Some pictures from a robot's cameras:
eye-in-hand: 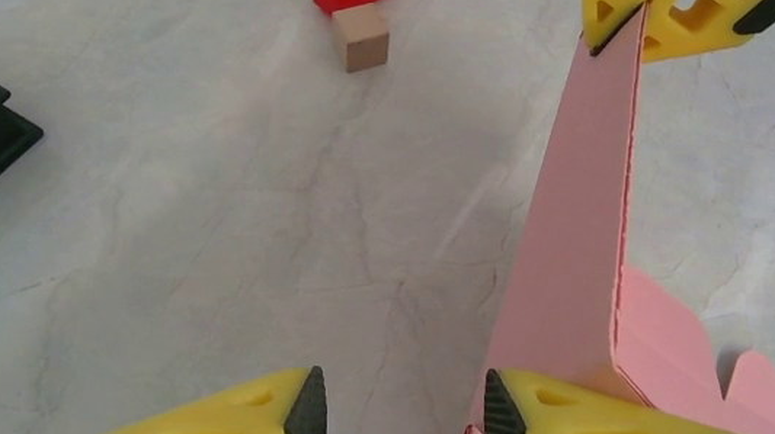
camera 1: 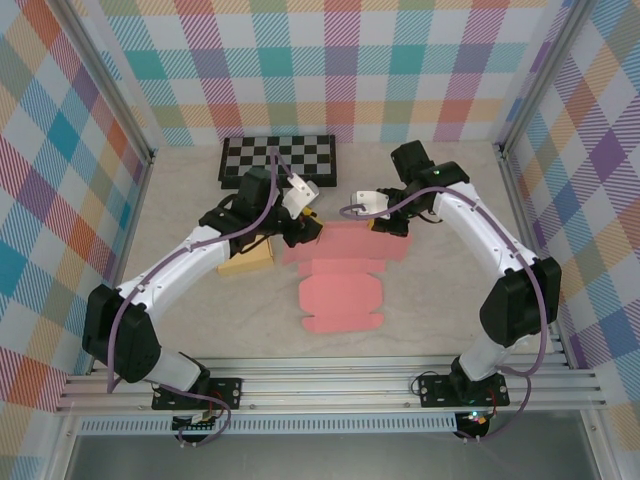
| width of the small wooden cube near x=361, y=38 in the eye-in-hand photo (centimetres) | 3.4 |
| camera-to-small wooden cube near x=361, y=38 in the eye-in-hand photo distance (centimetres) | 37.0 |
